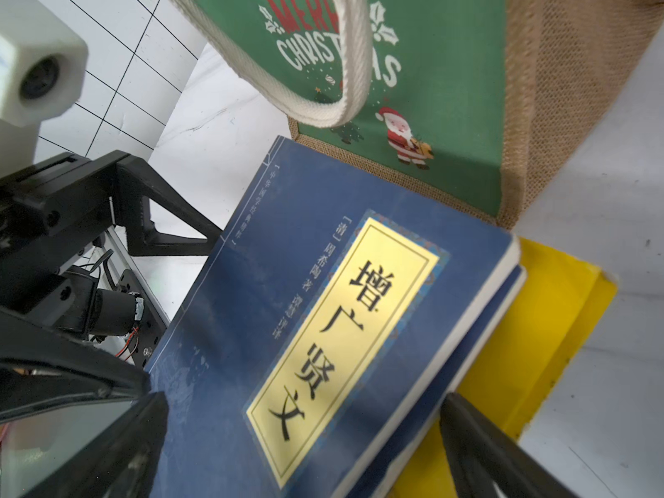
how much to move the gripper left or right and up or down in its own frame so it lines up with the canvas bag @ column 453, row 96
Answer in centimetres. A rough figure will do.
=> 7 cm to the right; 9 cm up
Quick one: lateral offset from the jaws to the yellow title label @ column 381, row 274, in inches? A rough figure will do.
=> 1 in to the right
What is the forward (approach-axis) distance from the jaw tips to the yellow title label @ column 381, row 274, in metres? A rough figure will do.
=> 0.02 m
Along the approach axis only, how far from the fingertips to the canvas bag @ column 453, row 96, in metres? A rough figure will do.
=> 0.09 m
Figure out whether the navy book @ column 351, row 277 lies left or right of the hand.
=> Right
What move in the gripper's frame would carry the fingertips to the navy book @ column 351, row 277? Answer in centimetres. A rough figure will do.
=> 2 cm to the right; 3 cm up; 3 cm forward
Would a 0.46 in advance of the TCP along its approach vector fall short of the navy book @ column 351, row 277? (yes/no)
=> Yes
